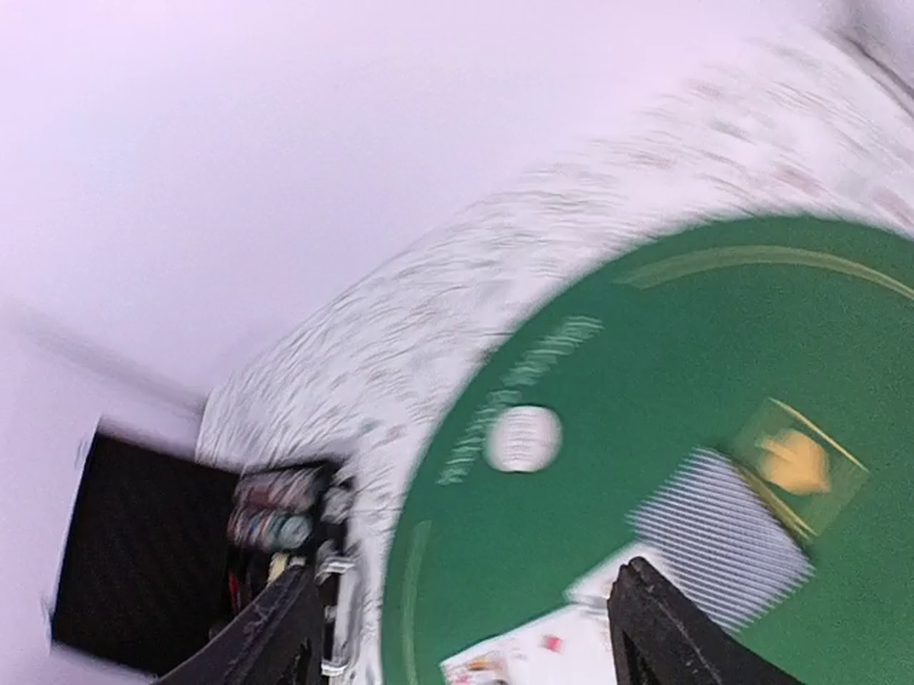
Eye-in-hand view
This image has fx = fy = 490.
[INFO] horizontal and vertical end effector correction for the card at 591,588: 76 mm right and 150 mm down.
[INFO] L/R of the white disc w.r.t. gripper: Right.
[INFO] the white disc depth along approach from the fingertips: 212 mm.
